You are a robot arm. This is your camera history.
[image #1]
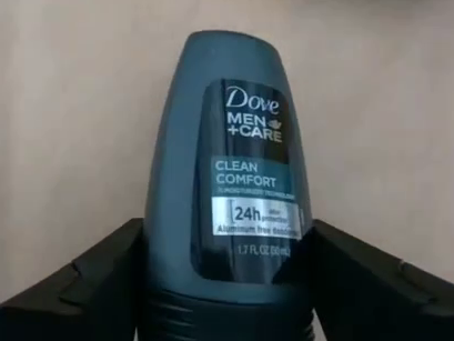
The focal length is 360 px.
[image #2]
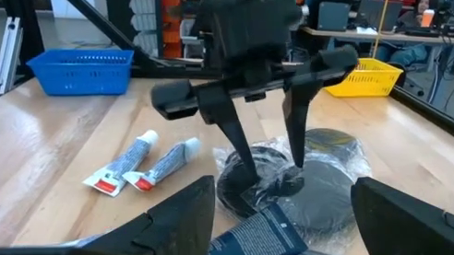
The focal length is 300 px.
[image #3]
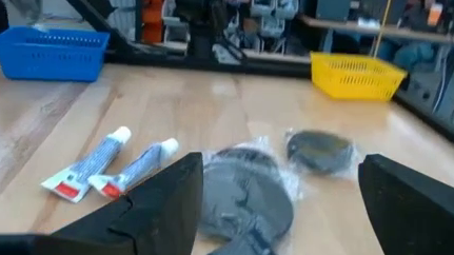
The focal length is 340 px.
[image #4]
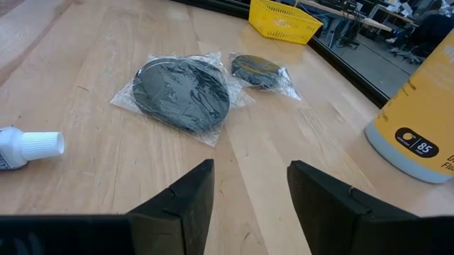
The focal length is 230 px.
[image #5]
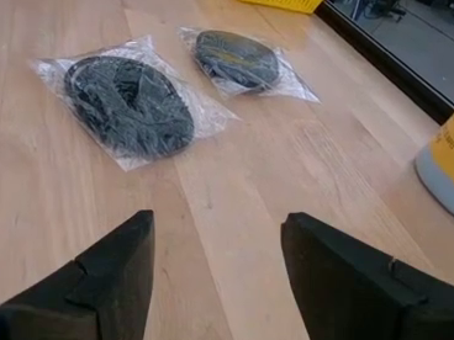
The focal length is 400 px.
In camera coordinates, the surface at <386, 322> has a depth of 6.5 centimetres.
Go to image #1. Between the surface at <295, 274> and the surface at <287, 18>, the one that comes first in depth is the surface at <295, 274>.
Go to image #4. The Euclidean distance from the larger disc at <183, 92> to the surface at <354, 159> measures 20.4 centimetres.
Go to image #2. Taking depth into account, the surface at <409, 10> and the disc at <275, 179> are 321.4 centimetres apart.
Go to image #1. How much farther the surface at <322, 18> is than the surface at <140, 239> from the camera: 6.2 centimetres.
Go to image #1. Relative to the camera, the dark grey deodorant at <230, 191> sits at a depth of 8.5 centimetres.
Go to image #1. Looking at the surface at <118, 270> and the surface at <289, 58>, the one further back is the surface at <289, 58>.
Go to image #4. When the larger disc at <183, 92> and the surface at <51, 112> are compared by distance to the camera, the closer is the surface at <51, 112>.
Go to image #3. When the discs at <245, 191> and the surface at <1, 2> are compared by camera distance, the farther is the surface at <1, 2>.
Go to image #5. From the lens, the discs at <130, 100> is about 24.7 centimetres away.
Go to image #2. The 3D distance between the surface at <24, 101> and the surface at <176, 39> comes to 197.2 centimetres.
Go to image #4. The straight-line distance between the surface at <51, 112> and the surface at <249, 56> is 26.5 centimetres.
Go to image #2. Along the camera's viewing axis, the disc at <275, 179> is 28.8 centimetres out.
